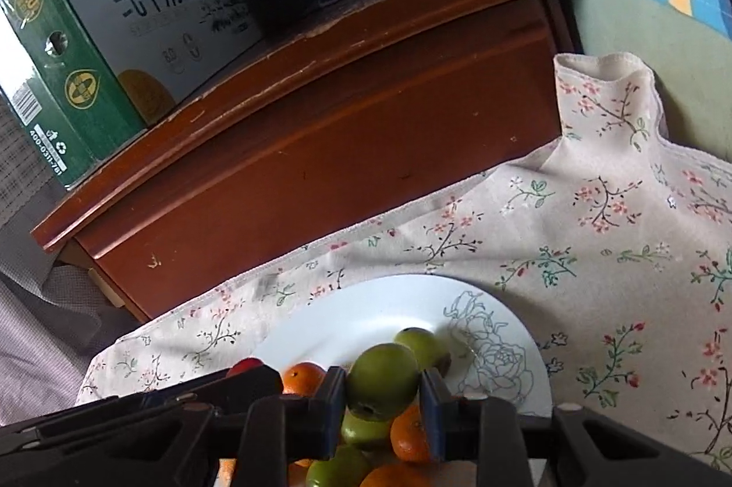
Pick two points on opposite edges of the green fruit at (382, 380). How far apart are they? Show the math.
Physical size ≈ 2.5 cm
Endpoints: (382, 344), (382, 420)
Apparent size = 420 − 344 = 76 px
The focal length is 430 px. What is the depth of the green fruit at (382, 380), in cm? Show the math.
Depth = focal length × physical size ÷ apparent size = 430 × 2.5 ÷ 76 = 14.1 cm
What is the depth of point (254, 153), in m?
0.29
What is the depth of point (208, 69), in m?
0.34
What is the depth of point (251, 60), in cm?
25.9
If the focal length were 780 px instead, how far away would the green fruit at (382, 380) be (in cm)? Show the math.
Depth = focal length × physical size ÷ apparent size = 780 × 2.5 ÷ 76 = 25.7 cm
